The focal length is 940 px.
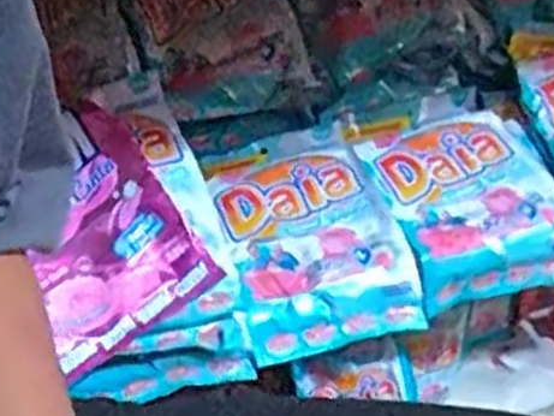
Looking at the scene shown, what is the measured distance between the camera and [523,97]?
34.98 inches

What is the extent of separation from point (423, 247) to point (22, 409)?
42.7 centimetres

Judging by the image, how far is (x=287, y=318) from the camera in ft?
2.393

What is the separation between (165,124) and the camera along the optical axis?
2.508 feet

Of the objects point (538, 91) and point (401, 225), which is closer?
point (401, 225)

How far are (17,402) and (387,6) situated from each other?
57.6cm

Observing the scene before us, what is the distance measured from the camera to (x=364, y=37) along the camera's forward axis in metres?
0.855

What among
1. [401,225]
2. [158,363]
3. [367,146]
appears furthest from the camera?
[367,146]

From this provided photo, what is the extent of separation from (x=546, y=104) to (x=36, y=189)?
0.561m

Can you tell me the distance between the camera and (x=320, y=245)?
2.476 feet

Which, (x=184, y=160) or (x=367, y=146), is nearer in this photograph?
(x=184, y=160)

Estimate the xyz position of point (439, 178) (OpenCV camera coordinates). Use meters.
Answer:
(0.143, -0.026, 0.839)

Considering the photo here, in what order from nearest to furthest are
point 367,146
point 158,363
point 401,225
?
point 158,363 → point 401,225 → point 367,146

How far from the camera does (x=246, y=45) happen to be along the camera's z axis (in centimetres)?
84.4

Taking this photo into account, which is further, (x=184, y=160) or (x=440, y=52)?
(x=440, y=52)

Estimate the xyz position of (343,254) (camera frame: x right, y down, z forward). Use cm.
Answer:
(5.2, 3.7, 75.2)

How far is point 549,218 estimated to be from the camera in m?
0.799

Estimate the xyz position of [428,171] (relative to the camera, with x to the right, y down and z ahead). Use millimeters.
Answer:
(133, -32, 835)

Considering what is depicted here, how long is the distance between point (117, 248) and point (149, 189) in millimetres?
50

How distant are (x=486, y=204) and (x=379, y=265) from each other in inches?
4.83

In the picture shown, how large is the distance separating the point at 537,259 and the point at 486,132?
13.6 centimetres

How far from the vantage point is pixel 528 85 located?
88.5 centimetres

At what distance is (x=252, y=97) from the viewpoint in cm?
83.0
